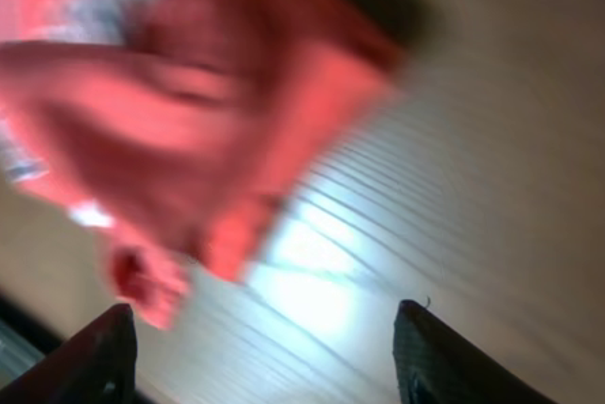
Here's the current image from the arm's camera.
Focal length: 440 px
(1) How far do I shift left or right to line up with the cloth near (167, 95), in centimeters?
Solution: 3.0 cm to the left or so.
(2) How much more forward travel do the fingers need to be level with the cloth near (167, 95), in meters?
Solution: Roughly 0.063 m.
